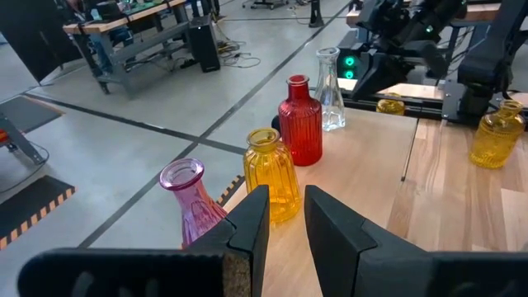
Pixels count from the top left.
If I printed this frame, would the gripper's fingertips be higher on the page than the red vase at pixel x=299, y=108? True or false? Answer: False.
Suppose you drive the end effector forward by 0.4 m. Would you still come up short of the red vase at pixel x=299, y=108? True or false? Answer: False.
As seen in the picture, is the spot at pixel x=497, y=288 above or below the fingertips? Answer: Below.
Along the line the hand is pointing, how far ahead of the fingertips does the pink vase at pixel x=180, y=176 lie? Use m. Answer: About 0.086 m.
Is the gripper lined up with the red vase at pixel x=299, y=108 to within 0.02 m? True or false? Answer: False.
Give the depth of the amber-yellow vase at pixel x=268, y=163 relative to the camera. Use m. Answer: About 0.283 m.
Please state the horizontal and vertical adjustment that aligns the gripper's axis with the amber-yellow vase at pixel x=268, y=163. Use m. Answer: 0.008 m left and 0.054 m down.
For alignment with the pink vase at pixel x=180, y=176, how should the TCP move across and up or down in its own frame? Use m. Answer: 0.075 m left and 0.032 m down.
